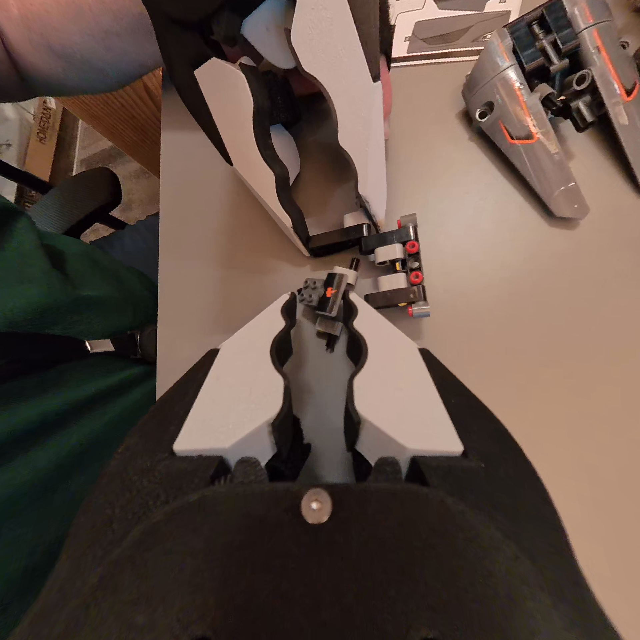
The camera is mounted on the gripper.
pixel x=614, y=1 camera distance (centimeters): 15
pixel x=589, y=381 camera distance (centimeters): 12
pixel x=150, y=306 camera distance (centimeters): 23
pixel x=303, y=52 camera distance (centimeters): 11
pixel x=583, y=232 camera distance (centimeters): 13
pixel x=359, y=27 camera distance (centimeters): 10
